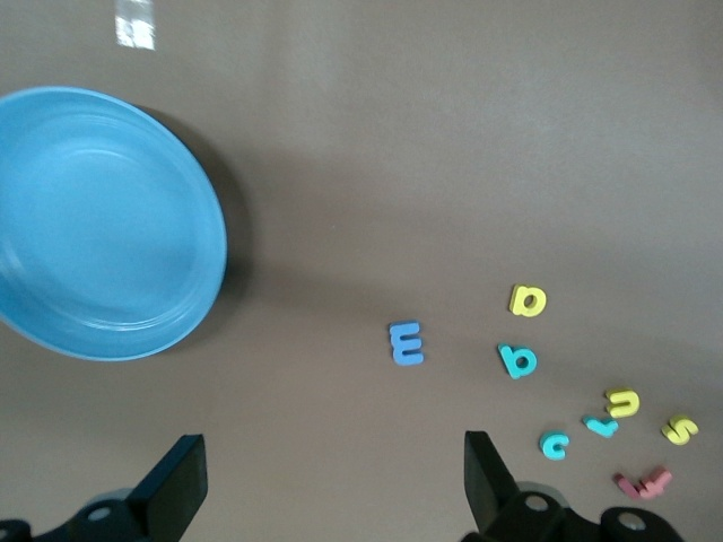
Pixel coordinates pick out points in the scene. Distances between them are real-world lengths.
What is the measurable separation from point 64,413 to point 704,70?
1.870 ft

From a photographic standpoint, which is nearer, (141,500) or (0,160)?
(141,500)

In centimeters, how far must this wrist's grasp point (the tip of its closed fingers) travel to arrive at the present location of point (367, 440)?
24.2

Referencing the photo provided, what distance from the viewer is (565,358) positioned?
1.196 feet

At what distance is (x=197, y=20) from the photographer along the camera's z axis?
0.956 ft

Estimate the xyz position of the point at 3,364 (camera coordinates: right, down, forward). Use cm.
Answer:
(-30.7, 7.5, 36.9)

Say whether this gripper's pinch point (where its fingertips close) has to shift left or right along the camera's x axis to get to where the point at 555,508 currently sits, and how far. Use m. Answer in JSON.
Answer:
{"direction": "right", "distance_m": 0.055}

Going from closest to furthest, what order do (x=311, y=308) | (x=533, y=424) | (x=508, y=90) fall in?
1. (x=508, y=90)
2. (x=311, y=308)
3. (x=533, y=424)

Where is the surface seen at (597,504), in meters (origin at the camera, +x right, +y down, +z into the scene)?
(0.219, 0.216, 0.409)

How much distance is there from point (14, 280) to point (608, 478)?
53.2 cm

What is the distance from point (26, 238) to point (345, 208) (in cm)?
24.5

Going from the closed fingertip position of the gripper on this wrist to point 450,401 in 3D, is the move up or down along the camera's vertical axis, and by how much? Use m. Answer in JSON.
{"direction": "down", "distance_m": 0.046}

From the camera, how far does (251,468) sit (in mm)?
399

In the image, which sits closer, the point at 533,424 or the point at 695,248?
the point at 695,248

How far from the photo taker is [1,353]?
0.37m

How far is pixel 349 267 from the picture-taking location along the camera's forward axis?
1.122 feet

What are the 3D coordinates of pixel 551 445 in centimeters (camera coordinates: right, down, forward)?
(16.5, 15.0, 38.4)

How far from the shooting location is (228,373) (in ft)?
1.22

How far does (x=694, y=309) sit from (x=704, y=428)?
117 millimetres

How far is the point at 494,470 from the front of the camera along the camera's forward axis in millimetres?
121

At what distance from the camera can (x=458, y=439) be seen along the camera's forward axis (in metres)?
0.39

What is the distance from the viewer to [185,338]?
14.20 inches

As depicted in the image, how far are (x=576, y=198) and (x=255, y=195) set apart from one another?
0.785ft

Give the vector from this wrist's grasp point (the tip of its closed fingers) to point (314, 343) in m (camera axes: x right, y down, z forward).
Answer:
(-0.031, -0.006, 0.197)

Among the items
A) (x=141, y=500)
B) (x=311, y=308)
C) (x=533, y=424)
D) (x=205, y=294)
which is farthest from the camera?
(x=533, y=424)

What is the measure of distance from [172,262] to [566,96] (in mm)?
313

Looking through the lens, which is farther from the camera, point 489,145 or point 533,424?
point 533,424
